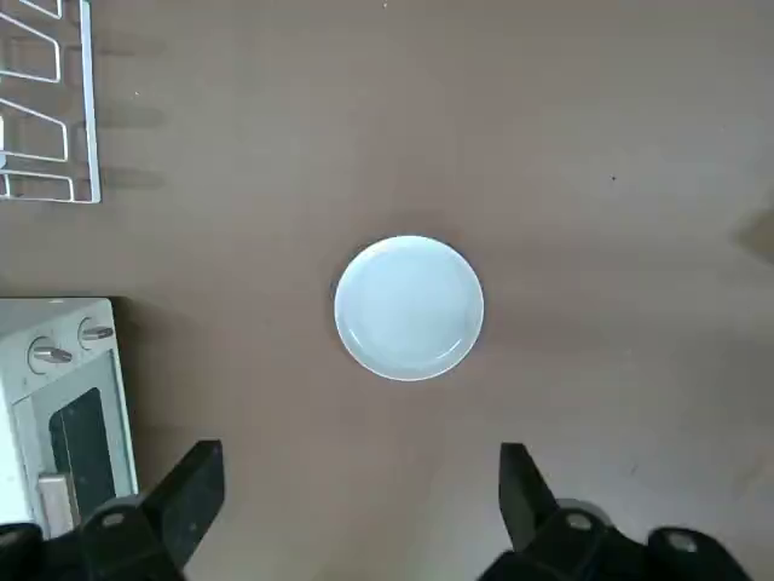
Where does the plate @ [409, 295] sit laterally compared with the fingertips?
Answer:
2.6cm right
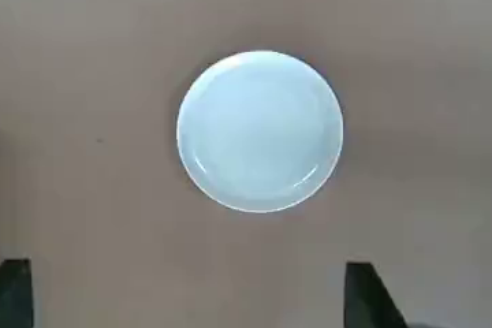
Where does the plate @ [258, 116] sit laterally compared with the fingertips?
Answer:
4.5cm right
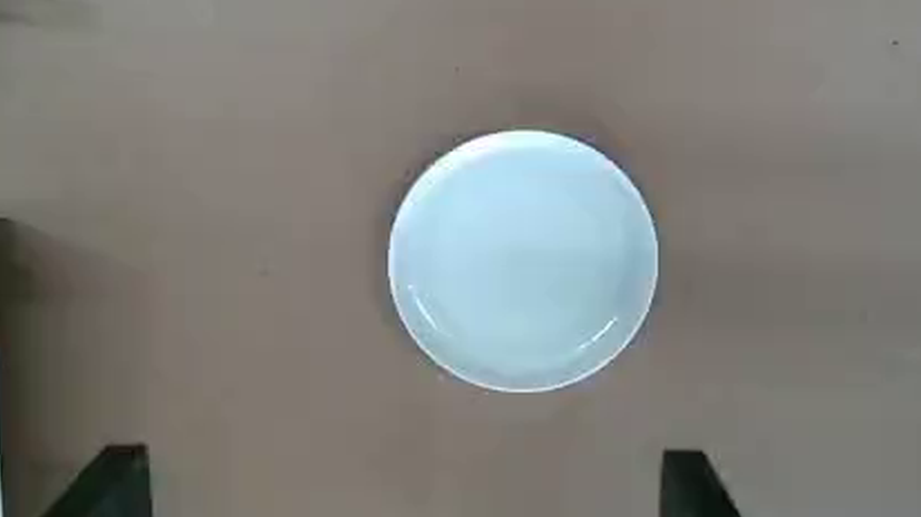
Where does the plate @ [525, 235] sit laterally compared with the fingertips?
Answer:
4.8cm right
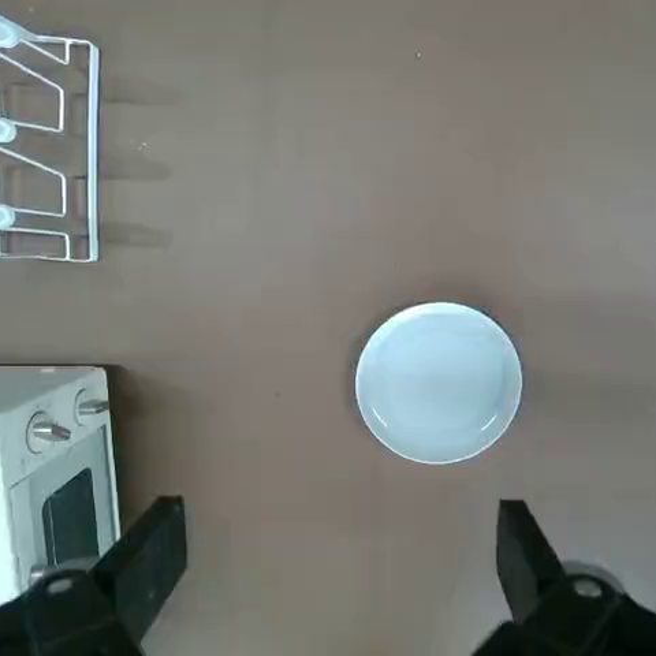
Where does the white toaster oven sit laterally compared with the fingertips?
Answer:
28.9cm left
